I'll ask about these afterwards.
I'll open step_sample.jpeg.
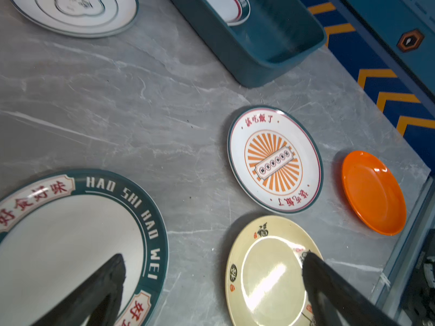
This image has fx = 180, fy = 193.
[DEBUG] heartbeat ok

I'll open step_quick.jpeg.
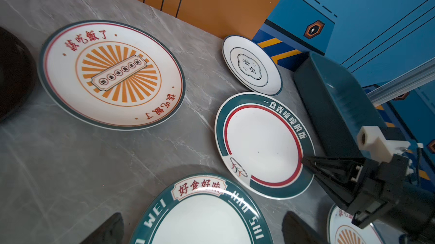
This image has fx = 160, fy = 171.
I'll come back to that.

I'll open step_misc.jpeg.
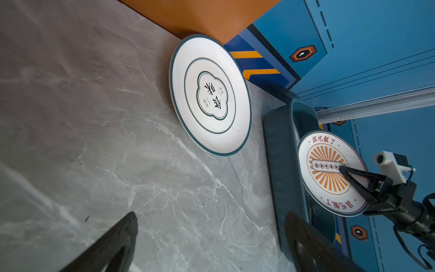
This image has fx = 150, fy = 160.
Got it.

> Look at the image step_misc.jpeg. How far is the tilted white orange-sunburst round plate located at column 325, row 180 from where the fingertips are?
Approximately 36.2 cm.
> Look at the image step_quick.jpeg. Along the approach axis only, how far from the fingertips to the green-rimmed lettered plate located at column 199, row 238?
5.5 cm in the pointing direction.
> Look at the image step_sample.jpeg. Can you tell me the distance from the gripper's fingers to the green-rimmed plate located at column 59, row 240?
19.0 cm from the fingertips.
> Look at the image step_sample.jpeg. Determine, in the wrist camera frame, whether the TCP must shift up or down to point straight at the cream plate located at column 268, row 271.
Down in the wrist-cam view.
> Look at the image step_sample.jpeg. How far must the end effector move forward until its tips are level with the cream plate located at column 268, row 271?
About 9.5 cm, forward only.
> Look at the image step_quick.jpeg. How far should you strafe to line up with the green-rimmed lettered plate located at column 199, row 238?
0.7 cm left.
